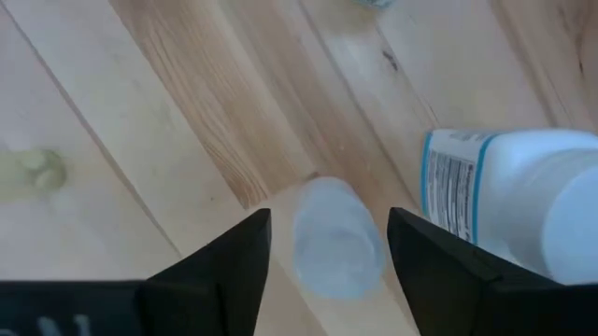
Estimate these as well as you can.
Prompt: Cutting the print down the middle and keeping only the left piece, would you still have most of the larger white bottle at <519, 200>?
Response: No

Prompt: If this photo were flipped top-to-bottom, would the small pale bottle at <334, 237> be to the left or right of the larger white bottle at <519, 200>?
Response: Left

